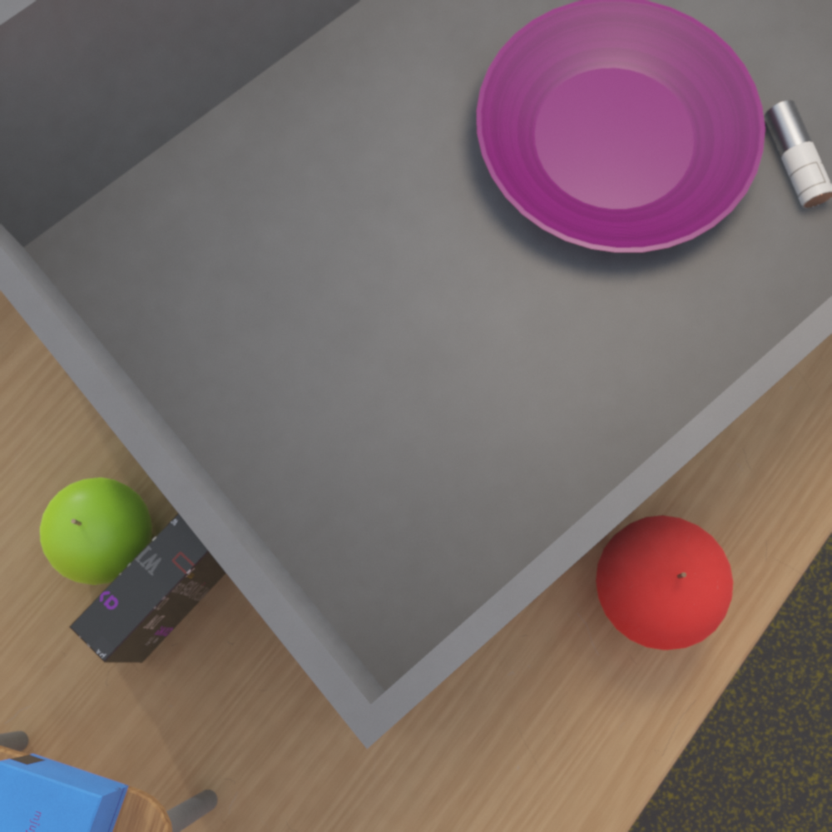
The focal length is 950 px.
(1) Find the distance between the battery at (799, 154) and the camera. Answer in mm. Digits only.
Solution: 621
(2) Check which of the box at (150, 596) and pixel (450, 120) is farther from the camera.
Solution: pixel (450, 120)
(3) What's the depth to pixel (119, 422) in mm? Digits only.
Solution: 427
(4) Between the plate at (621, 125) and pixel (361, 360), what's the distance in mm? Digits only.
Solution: 241
